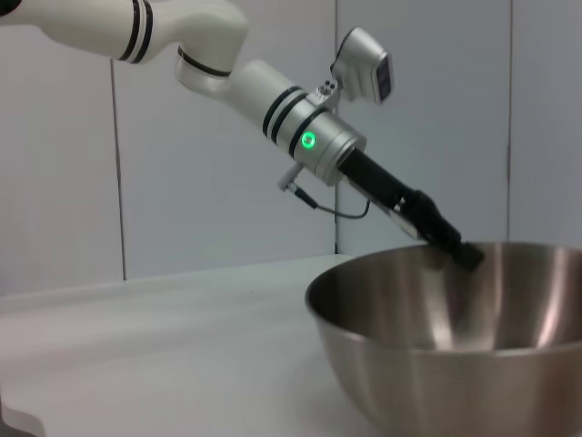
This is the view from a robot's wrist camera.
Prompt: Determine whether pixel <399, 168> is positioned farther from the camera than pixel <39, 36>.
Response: Yes

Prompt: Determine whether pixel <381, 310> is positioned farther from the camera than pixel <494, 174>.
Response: No

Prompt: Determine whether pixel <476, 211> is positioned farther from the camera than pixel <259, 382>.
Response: Yes

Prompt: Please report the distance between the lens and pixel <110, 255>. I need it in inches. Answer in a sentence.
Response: Its depth is about 33.7 inches.

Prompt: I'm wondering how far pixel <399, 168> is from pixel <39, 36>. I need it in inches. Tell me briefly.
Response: Around 22.2 inches, point to point.

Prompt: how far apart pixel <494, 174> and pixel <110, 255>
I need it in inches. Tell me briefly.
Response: About 22.6 inches apart.

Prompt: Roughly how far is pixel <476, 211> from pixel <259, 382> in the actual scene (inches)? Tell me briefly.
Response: Roughly 17.2 inches.

